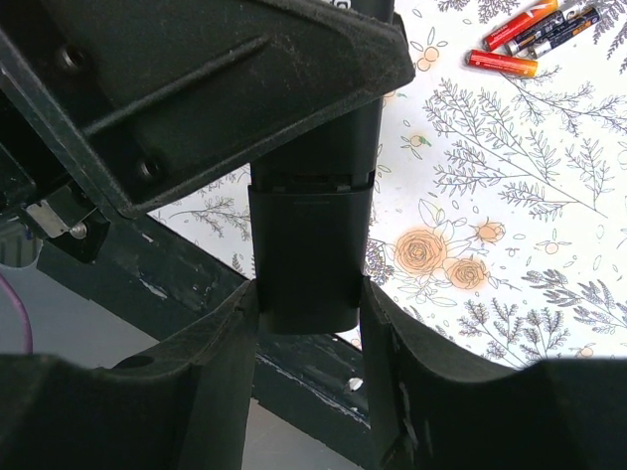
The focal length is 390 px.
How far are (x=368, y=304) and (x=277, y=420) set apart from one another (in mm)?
339

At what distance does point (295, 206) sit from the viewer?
0.123m

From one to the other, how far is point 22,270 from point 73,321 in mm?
74

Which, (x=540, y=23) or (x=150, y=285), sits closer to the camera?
(x=540, y=23)

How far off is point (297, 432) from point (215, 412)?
373 millimetres

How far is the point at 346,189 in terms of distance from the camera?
0.398 feet

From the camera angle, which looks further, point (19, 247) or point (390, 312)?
point (19, 247)

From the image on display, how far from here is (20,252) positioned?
1.306ft

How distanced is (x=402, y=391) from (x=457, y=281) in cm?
26.4

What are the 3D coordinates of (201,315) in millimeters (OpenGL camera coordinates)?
(-109, -79, -379)

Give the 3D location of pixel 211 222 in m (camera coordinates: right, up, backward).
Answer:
(-0.089, 0.011, -0.342)

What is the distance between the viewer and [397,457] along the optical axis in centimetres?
7.9

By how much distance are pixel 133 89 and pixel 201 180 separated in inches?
1.07

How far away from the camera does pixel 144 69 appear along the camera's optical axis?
95 millimetres

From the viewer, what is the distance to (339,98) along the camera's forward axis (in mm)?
98

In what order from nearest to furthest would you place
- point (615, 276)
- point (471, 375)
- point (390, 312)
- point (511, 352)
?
point (471, 375) < point (390, 312) < point (615, 276) < point (511, 352)

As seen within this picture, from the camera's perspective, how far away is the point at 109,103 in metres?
0.098

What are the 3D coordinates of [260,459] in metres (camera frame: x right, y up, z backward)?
(-0.059, -0.251, -0.430)

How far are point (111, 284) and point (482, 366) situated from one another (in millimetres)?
394

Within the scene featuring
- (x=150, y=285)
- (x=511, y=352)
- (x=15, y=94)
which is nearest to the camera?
(x=15, y=94)

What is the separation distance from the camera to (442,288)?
322mm

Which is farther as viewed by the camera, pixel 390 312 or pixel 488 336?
pixel 488 336

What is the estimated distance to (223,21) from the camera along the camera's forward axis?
90 millimetres
